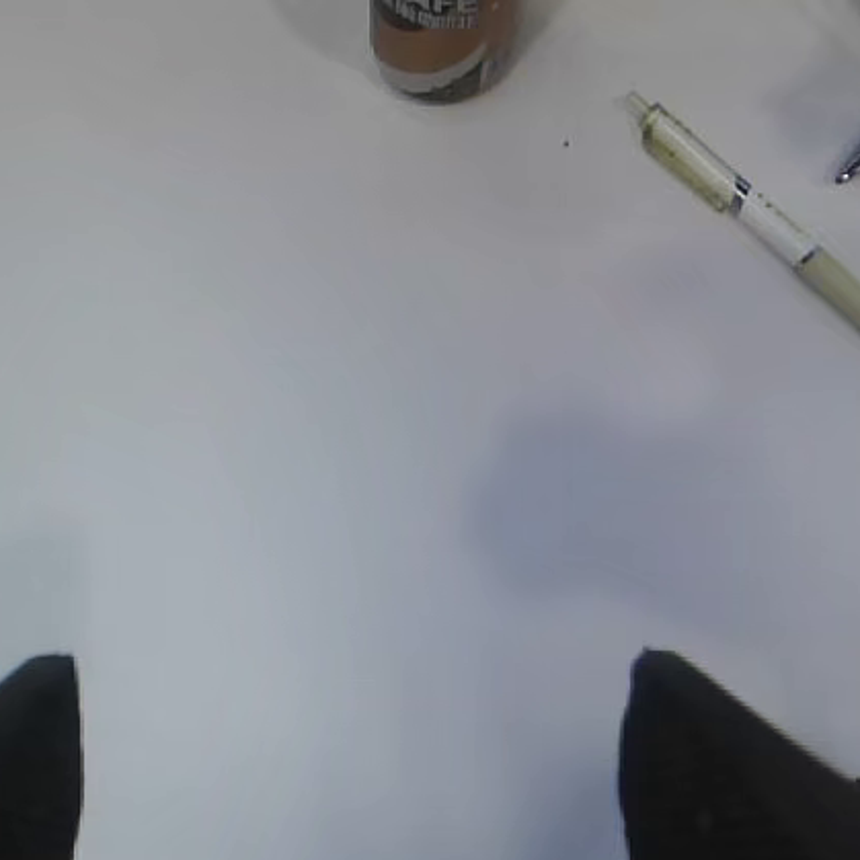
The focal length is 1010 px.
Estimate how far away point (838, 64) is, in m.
0.41
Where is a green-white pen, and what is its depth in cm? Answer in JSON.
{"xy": [666, 134], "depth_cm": 39.8}
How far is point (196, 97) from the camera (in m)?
0.42
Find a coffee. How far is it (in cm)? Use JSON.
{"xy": [442, 50], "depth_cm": 37.7}
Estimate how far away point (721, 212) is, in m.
0.40
